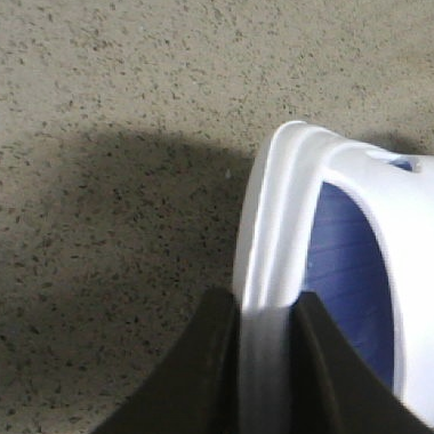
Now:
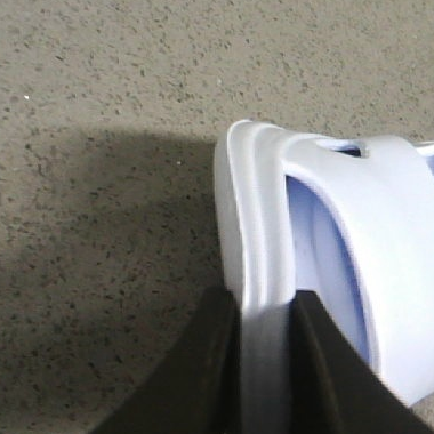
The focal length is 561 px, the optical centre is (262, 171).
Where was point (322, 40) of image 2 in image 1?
out of view
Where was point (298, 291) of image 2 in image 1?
moved
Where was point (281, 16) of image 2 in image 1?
out of view
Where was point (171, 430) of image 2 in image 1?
on the gripper
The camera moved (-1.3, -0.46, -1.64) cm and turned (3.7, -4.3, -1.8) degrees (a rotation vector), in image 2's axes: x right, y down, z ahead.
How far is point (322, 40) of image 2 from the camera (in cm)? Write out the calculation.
Same point in image 1: out of view, so can't triangulate
Depth by eye ~ 34.6 cm
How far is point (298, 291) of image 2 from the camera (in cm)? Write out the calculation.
Same point in image 1: it moved, so can't triangulate
Depth by eye ~ 11.3 cm
